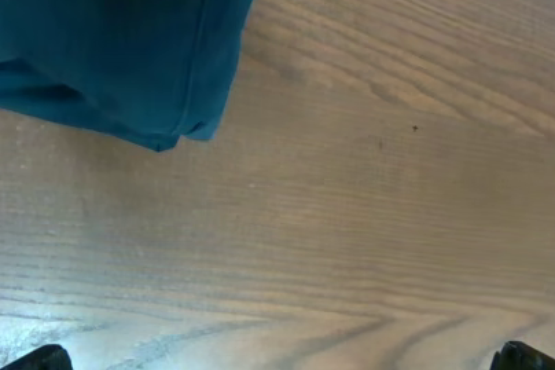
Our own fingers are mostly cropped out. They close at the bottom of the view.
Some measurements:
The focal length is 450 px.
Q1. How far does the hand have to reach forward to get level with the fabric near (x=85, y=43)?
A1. around 144 millimeters

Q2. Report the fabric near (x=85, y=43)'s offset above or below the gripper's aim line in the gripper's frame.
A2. 51 millimeters up

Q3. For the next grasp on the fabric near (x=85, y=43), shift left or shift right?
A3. left

